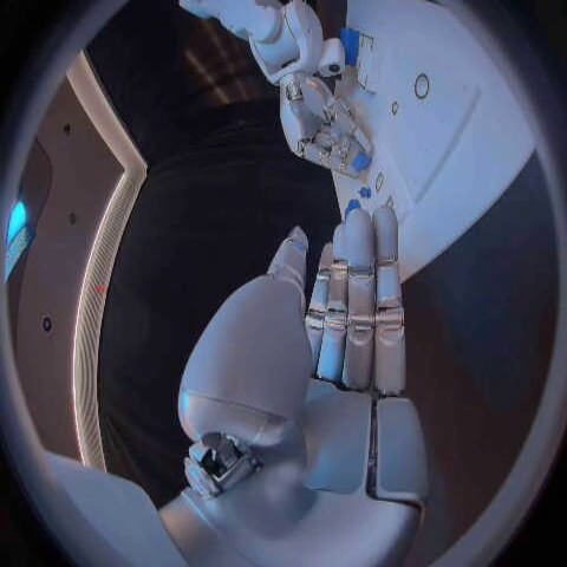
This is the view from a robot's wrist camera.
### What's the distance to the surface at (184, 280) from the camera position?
Looks like 759 millimetres.

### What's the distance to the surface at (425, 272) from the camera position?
Looks like 126 millimetres.

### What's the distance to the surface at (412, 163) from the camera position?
Looks like 114 millimetres.

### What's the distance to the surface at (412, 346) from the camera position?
Looks like 148 millimetres.

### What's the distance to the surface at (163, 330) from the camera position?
Looks like 690 millimetres.

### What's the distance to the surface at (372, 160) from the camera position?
Looks like 193 millimetres.

